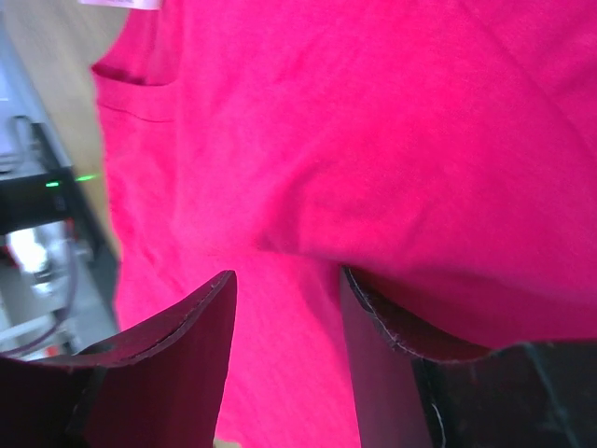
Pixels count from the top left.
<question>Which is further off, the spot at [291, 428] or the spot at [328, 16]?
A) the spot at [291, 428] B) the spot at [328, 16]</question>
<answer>A</answer>
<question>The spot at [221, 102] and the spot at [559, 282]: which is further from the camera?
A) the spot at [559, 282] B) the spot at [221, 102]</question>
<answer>B</answer>
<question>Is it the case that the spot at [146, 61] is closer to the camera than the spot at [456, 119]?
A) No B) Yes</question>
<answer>A</answer>
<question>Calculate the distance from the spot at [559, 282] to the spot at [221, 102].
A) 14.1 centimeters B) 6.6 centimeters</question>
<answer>A</answer>
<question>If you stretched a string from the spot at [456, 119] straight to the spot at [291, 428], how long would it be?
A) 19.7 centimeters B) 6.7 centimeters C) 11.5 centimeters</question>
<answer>A</answer>
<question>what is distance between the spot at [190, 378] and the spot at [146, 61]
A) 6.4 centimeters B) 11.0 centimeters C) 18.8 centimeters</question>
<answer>C</answer>
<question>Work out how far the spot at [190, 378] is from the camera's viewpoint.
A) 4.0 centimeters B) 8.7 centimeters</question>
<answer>B</answer>
